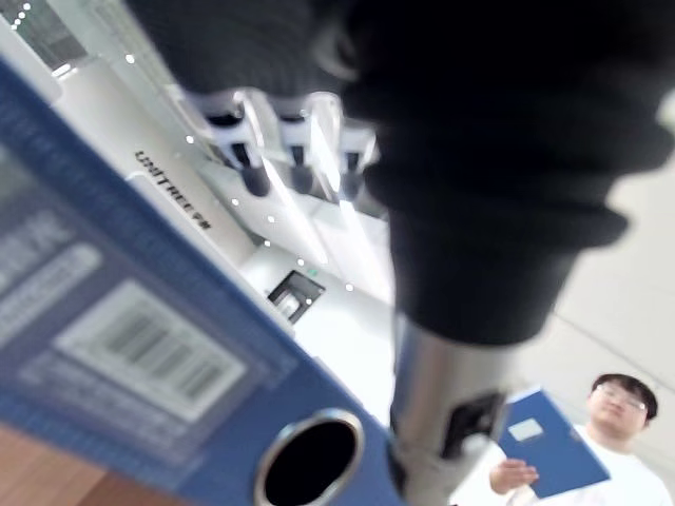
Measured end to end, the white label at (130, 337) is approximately 2.9 cm.
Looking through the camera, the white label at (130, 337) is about 6.0 cm away.
